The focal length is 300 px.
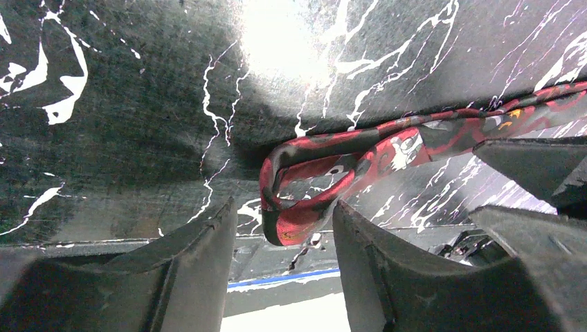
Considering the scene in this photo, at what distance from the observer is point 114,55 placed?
10.2 cm

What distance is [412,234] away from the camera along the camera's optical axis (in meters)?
0.348

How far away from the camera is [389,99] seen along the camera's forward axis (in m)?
0.174

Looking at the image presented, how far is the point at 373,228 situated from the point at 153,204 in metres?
0.111

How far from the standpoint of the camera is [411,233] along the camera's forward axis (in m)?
0.345

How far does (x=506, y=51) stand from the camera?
0.189 metres

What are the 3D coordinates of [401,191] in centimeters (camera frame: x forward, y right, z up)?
(26.1, 9.9, -2.0)

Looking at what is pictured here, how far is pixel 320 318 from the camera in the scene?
0.417 metres

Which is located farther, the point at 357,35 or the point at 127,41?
the point at 357,35

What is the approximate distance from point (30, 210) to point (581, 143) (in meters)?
0.285

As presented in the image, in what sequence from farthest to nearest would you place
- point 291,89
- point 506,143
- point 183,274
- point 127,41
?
point 506,143
point 291,89
point 127,41
point 183,274

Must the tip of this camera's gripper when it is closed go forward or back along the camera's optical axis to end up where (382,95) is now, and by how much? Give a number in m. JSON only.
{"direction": "forward", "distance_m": 0.020}

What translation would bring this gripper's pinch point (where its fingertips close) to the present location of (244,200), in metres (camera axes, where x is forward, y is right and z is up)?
(0.033, -0.024, -0.002)

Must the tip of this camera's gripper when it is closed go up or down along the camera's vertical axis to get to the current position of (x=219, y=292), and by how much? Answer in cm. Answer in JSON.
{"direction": "down", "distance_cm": 2.7}

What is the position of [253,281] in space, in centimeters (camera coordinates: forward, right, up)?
(26.5, -3.0, -10.0)

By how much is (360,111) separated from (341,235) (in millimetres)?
82

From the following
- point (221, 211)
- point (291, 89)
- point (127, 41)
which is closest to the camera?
point (127, 41)

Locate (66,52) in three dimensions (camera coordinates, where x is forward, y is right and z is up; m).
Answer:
(0.096, -0.072, 0.038)

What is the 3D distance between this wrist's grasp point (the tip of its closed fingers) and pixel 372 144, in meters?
0.071

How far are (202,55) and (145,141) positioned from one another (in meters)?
0.045

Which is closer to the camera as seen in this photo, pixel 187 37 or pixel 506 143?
pixel 187 37

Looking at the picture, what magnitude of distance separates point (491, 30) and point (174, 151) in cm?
18.7

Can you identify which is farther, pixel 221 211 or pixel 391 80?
pixel 391 80

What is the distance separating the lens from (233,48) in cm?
11.7

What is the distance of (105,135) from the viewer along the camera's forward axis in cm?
11.9

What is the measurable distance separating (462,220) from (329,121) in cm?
31.8

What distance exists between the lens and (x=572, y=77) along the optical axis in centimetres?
24.9
